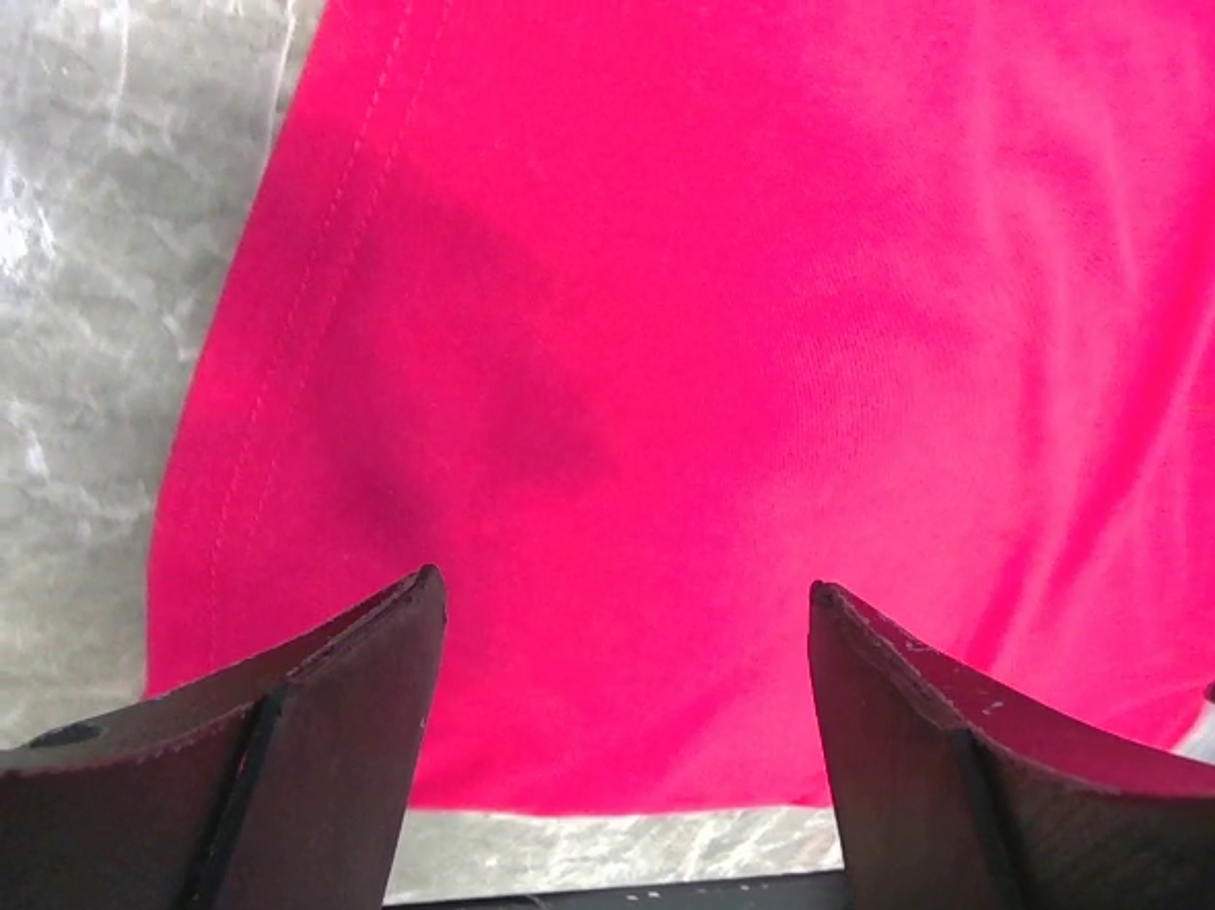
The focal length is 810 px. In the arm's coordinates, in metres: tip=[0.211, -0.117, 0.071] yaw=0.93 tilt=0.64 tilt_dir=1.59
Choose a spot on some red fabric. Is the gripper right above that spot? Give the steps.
Red fabric: at (643, 313)
Going straight down, the gripper lands at: (505, 465)
Offset right in the image ~ 0.037 m
Offset up in the image ~ 0.033 m
Image right, in the arm's axes = (cos(yaw), sin(yaw)) = (cos(0.93), sin(0.93)) = (0.598, 0.802)
Image up, in the arm's axes = (-sin(yaw), cos(yaw)) = (-0.802, 0.598)
Move = offset right * image right + offset up * image up = 0.037 * (0.598, 0.802) + 0.033 * (-0.802, 0.598) = (-0.004, 0.049) m
Goal = tip + move = (0.211, -0.117) + (-0.004, 0.049) = (0.207, -0.068) m
Length of the move = sqrt((-0.004)**2 + 0.049**2) = 0.049 m
Lined up (within 0.02 m)? 0.049 >= 0.02, so no
